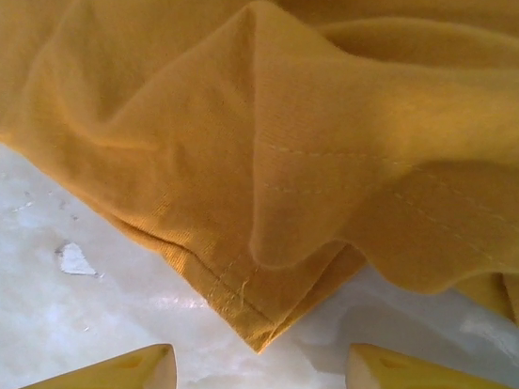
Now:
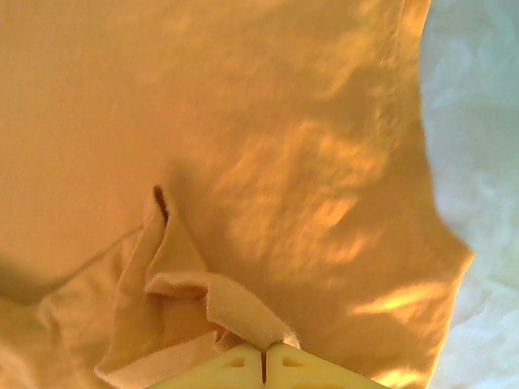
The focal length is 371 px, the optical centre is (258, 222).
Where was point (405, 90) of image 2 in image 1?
out of view
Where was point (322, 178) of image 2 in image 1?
out of view
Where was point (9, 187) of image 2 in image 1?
out of view
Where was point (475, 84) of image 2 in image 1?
out of view
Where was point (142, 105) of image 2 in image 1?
out of view
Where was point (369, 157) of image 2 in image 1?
out of view
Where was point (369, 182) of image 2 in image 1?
out of view
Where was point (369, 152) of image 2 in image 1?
out of view
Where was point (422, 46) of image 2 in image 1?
out of view
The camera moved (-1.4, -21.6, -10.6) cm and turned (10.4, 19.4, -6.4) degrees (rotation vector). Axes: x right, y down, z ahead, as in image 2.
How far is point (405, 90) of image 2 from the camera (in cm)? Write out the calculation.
In image 1: out of view, so can't triangulate
Depth by eye ≈ 22.3 cm
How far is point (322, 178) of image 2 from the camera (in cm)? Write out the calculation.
In image 1: out of view, so can't triangulate
Depth by eye ≈ 21.7 cm
